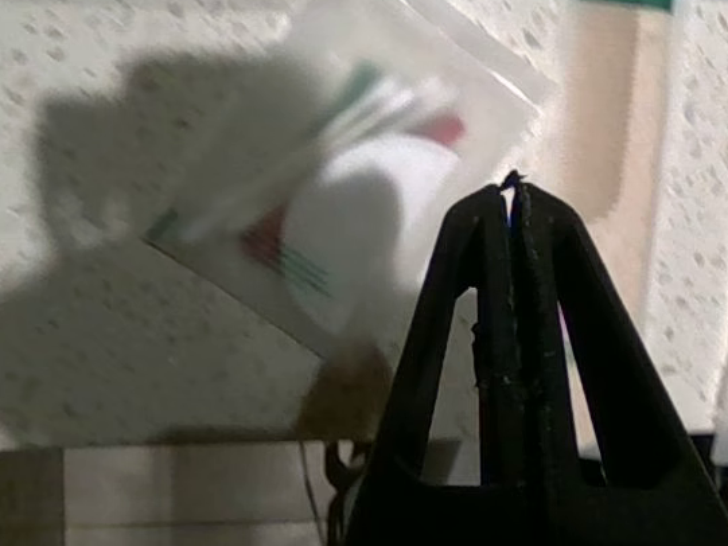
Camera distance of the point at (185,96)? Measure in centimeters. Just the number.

23.4

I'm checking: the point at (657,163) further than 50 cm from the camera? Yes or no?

No

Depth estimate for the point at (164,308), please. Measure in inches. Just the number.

9.5

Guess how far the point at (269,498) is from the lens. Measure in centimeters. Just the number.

117.0

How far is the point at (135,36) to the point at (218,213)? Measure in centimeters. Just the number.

5.0

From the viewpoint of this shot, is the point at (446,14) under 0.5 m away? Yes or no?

Yes

